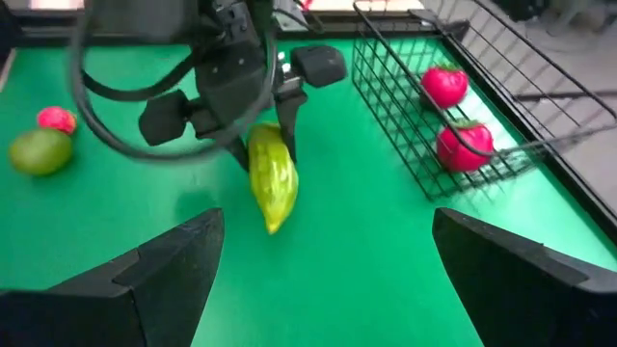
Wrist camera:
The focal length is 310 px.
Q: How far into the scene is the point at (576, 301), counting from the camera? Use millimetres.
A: It's about 57 millimetres away.
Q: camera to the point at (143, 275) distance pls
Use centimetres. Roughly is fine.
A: 6 centimetres.
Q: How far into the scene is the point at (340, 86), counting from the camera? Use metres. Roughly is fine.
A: I'd say 0.51 metres.
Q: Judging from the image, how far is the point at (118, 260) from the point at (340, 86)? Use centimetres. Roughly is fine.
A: Looks like 48 centimetres.
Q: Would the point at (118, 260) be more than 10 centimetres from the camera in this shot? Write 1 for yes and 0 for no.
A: 0
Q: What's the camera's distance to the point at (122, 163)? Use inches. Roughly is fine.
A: Its depth is about 15 inches.
